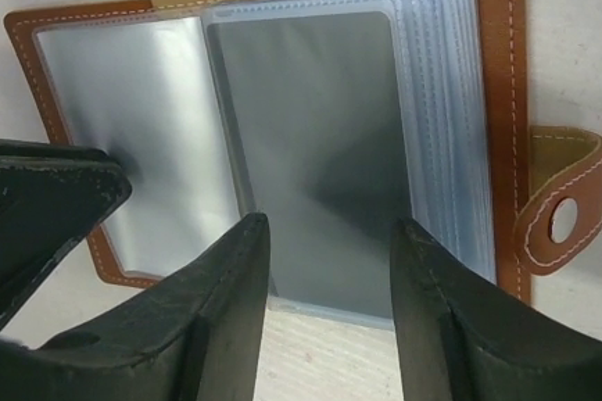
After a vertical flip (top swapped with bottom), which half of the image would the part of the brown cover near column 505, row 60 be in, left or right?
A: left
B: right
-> B
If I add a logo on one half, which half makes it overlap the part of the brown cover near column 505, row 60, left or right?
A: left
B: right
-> B
